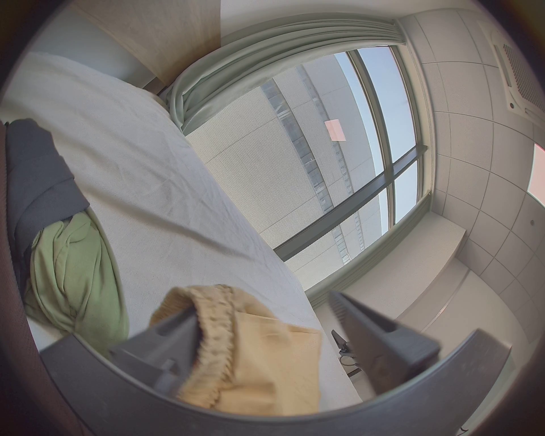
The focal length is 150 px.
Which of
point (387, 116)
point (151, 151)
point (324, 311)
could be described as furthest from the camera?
point (324, 311)

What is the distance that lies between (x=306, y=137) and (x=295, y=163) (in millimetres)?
224

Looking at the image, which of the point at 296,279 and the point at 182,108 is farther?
the point at 296,279

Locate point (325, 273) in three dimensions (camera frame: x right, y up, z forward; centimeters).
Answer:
(69.4, -71.1, 174.7)

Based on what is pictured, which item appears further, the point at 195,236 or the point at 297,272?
the point at 297,272

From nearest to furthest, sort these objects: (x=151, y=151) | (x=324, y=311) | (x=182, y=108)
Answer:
(x=151, y=151) → (x=182, y=108) → (x=324, y=311)

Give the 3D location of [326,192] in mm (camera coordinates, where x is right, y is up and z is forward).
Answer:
(525, 247, 1348)

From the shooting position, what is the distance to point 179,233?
0.915 feet

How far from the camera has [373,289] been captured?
1.635 meters

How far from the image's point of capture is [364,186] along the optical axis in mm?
1469

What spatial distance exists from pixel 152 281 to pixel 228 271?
0.753 feet

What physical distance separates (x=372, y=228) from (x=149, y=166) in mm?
2165

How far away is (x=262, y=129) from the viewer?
3.106 feet

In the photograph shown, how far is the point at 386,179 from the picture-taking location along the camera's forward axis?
1402mm

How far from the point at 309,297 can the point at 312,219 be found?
3.208ft

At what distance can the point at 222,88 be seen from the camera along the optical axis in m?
0.640

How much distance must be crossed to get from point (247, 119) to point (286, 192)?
0.641 meters

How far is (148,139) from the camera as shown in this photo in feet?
1.067

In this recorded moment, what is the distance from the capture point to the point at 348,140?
3.830ft

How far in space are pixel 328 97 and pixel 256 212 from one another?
1.142m

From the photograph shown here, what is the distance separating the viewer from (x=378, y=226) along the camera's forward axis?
1726mm

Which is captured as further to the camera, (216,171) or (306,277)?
(306,277)

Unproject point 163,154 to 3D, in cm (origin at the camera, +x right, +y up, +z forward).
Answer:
(-34.5, 20.2, 38.3)
